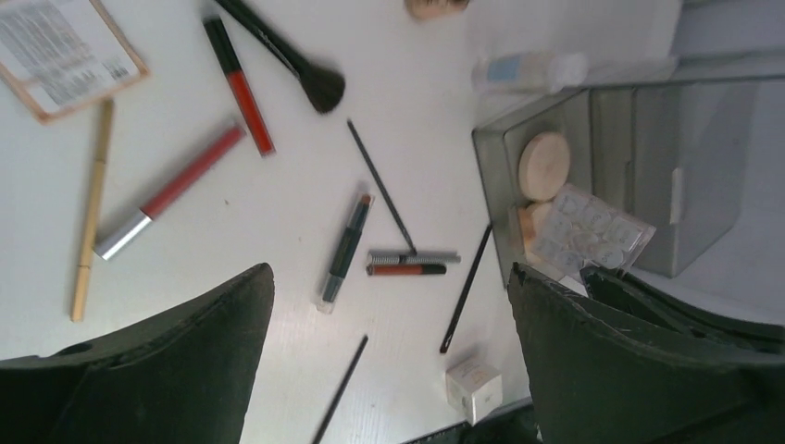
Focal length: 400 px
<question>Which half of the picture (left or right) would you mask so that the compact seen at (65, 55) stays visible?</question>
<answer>right</answer>
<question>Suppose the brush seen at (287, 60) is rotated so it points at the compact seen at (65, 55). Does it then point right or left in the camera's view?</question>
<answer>left</answer>
